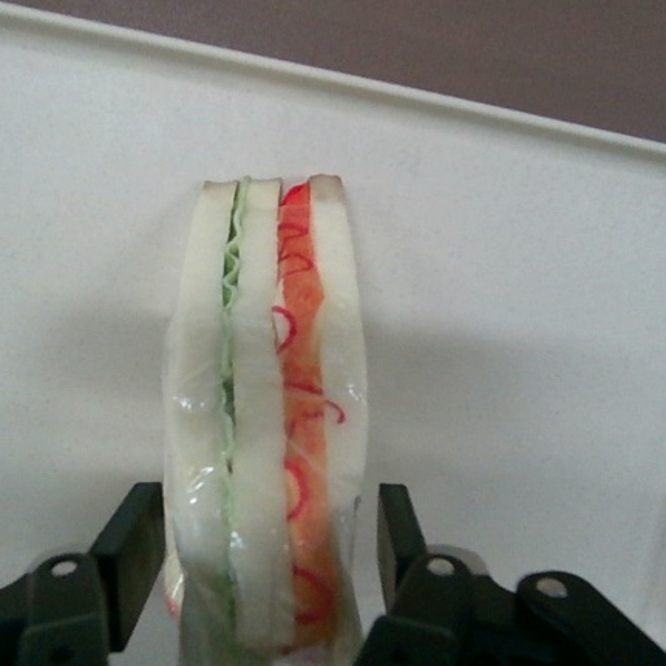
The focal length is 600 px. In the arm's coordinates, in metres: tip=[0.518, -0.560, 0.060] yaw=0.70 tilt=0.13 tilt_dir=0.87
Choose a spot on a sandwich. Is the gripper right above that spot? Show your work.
Sandwich: pixel (269, 404)
Spot straight below the gripper: (273, 509)
Error right in the image: about -0.001 m
Error up in the image: about 0.035 m
Image right, in the arm's axes = (cos(yaw), sin(yaw)) = (cos(0.70), sin(0.70)) = (0.765, 0.644)
Image up, in the arm's axes = (-sin(yaw), cos(yaw)) = (-0.644, 0.765)
Move = error right * image right + error up * image up = -0.001 * (0.765, 0.644) + 0.035 * (-0.644, 0.765) = (-0.023, 0.026) m
New position = tip + move = (0.518, -0.560) + (-0.023, 0.026) = (0.495, -0.534) m
Distance to move = sqrt((-0.023)^2 + 0.026^2) = 0.035 m
Lined up (within 0.02 m)? 0.035 >= 0.02, so no
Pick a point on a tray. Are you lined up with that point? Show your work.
Tray: pixel (6, 217)
Spot straight below the gripper: (273, 509)
Error right in the image: about -0.082 m
Error up in the image: about 0.081 m
Image right, in the arm's axes = (cos(yaw), sin(yaw)) = (cos(0.70), sin(0.70)) = (0.765, 0.644)
Image up, in the arm's axes = (-sin(yaw), cos(yaw)) = (-0.644, 0.765)
Move = error right * image right + error up * image up = -0.082 * (0.765, 0.644) + 0.081 * (-0.644, 0.765) = (-0.115, 0.009) m
New position = tip + move = (0.518, -0.560) + (-0.115, 0.009) = (0.403, -0.551) m
Distance to move = sqrt((-0.115)^2 + 0.009^2) = 0.115 m
Lined up (within 0.02 m)? 0.115 >= 0.02, so no
